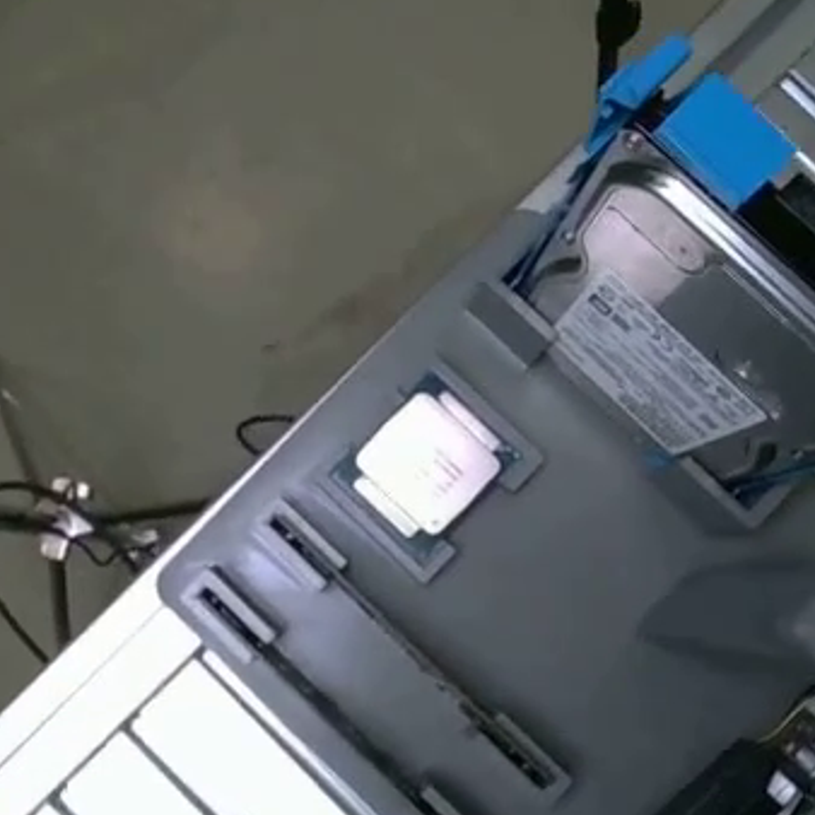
Is the measured width of the processor chip below 60 mm? Yes or no?
Yes.
Getting the processor chip to the grey tray at (683,591) means moving it which way on screen, right or left?
right
Which way, up or down in the image, would the grey tray at (683,591) have to slide to end up at the processor chip?
up
When the hard drive is moved to the processor chip, does it go right or left in the photo?
left
The direction from the processor chip to the hard drive in the image: down or up?
up
